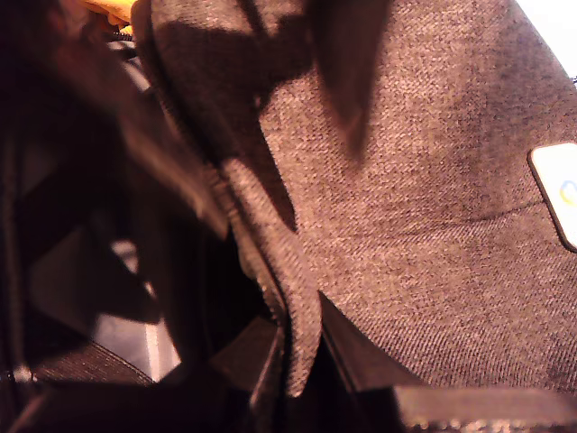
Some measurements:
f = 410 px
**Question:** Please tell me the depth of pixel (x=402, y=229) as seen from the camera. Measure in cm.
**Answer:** 16.2 centimeters

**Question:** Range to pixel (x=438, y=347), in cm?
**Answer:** 14.9 centimeters

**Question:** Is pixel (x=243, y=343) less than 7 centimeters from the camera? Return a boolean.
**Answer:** false

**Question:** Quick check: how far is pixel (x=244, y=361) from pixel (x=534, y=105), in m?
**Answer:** 0.187 meters

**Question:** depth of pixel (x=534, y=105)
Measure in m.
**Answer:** 0.197 meters

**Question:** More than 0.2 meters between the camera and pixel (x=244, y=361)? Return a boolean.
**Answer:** false

